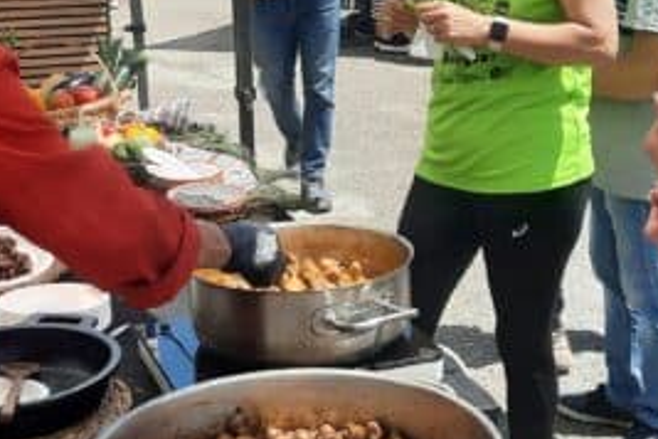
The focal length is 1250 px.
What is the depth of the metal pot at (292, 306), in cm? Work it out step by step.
Opposite edges: (186, 293), (410, 289)
Actual span ≈ 37.4 cm
Apparent span = sqrt((410 - 186)^2 + (293 - 289)^2) = 224 px
Distance from the camera = focal length * actual span / apparent span = 1250 * 37.4 / 224 = 208.7 cm
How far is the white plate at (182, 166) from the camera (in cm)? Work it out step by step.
Opposite edges: (141, 154), (211, 178)
Actual span ≈ 18.5 cm
Apparent span = sqrt((211 - 141)^2 + (178 - 154)^2) = 74 px
Distance from the camera = focal length * actual span / apparent span = 1250 * 18.5 / 74 = 312.5 cm
